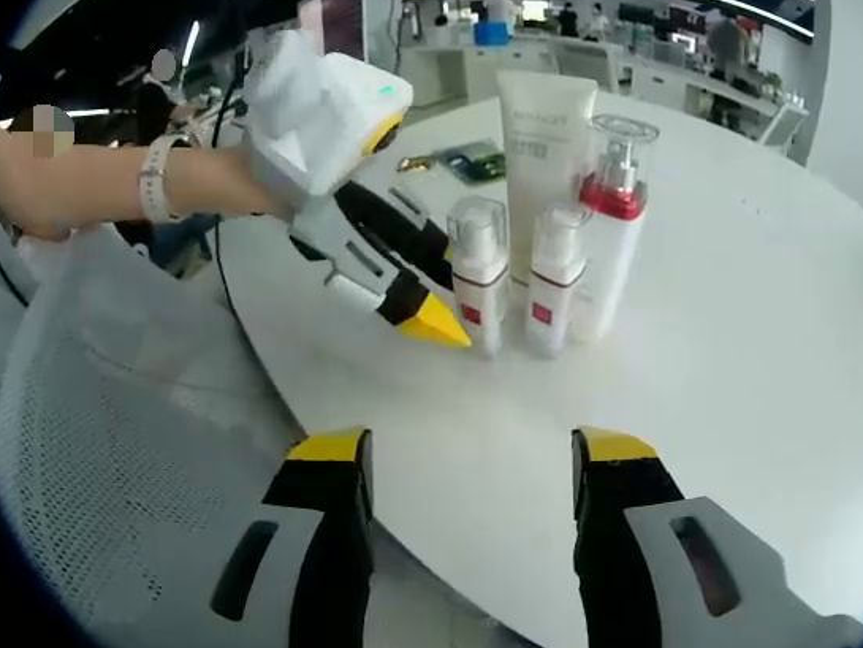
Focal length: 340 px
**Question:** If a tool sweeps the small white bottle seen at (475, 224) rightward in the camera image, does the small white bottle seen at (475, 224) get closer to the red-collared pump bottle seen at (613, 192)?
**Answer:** yes

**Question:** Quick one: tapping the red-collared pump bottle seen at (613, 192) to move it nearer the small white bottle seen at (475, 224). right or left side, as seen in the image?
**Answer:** right

